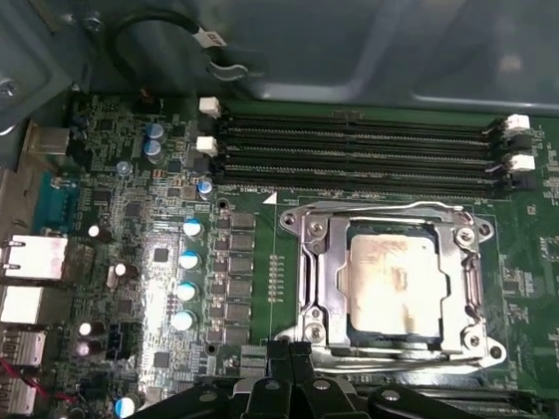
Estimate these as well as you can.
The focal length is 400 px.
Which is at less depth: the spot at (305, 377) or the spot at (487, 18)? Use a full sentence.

Of the spot at (305, 377) and the spot at (487, 18), the one in front from the camera's view is the spot at (305, 377).

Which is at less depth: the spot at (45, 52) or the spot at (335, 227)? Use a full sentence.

Of the spot at (45, 52) and the spot at (335, 227), the one in front from the camera's view is the spot at (45, 52).

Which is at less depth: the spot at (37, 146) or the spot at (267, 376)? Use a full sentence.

Of the spot at (37, 146) and the spot at (267, 376), the one in front from the camera's view is the spot at (267, 376).

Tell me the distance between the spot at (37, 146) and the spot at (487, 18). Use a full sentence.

The straight-line distance between the spot at (37, 146) and the spot at (487, 18) is 18.7 centimeters.

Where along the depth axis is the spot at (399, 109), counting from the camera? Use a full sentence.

The distance from the camera to the spot at (399, 109) is 20.7 centimeters.

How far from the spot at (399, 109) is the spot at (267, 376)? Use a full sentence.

The 3D distance between the spot at (267, 376) and the spot at (399, 109) comes to 14.7 centimeters.

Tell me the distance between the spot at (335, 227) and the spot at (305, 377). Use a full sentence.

A string stretched from the spot at (335, 227) to the spot at (305, 377) would measure 7.6 centimeters.

